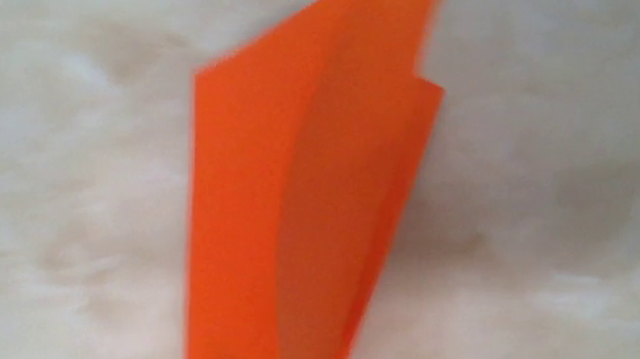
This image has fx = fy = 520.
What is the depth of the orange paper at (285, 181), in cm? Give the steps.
Real span ≈ 7.8 cm
Opposite edges: (192, 176), (409, 189)
Span in the image = √((409 − 192)² + (189 − 176)²) = 217 px
Distance from the camera = focal length × real span / span in the image = 520 × 7.8 / 217 = 18.7 cm
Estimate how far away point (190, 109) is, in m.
0.193
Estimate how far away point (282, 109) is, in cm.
18.5
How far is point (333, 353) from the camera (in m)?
0.175
